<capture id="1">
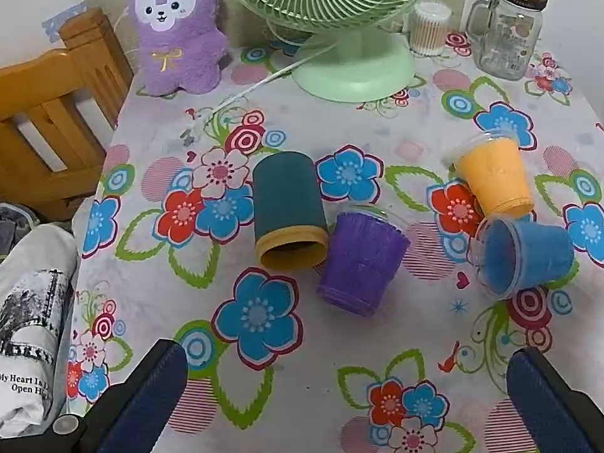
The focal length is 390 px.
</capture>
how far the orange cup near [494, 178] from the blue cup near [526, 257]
approx. 95mm

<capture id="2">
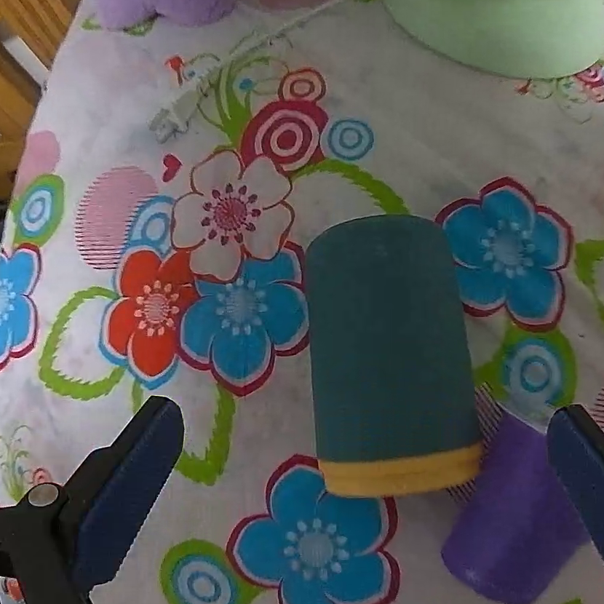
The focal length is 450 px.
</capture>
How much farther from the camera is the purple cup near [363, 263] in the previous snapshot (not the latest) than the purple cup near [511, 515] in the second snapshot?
176mm

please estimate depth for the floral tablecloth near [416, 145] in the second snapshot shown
approx. 247mm

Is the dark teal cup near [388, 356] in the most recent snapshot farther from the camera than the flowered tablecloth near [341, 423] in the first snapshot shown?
no

